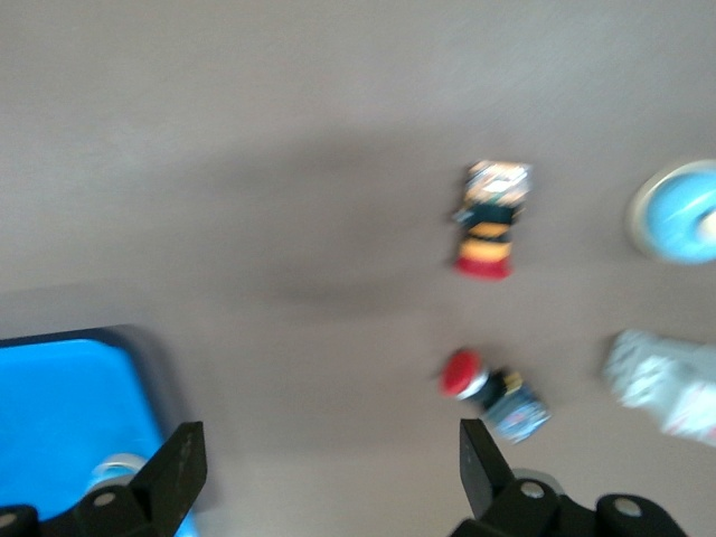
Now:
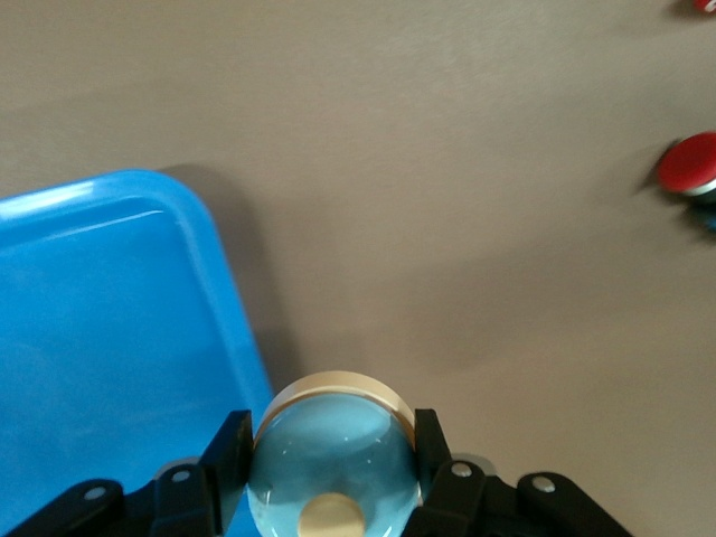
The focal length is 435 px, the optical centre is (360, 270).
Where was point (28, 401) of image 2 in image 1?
[50, 437]
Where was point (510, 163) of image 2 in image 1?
[332, 348]
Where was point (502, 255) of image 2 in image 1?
[332, 404]
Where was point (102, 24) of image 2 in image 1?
[80, 249]
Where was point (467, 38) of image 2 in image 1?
[295, 270]
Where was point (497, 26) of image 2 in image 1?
[315, 263]
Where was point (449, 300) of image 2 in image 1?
[296, 426]
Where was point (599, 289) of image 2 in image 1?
[409, 437]
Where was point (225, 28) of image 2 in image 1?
[145, 255]
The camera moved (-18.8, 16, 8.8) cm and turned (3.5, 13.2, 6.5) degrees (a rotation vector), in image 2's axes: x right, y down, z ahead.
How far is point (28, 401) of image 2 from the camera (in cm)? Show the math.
In image 1: (50, 437)
Lens distortion: small
Corrected for the turn = (50, 437) rotated by (-3.5, -13.2, -6.5) degrees = (-119, 562)
Parallax in y = 562 - 401 = 161 px
Pixels from centre = 562 - 270 = 292 px
Depth = (focal length * move down - pixels from centre * move ahead) / parallax = (435 * 16 - 292 * 8.8) / 161 = (6960 - 2569.6) / 161 = 4390.4 / 161 = 27.3 cm
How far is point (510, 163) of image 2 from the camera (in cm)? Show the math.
In image 1: (332, 348)
Lens distortion: small
Corrected for the turn = (332, 348) rotated by (-3.5, -13.2, -6.5) degrees = (238, 388)
Parallax in x = 238 - 510 = -272 px
Pixels from centre = 238 - 360 = -122 px
Depth = (focal length * move right - pixels from centre * move ahead) / parallax = (435 * (-18.8) - (-122) * 8.8) / (-272) = (-8178 - (-1073.6)) / (-272) = -7104.4 / (-272) = 26.1 cm
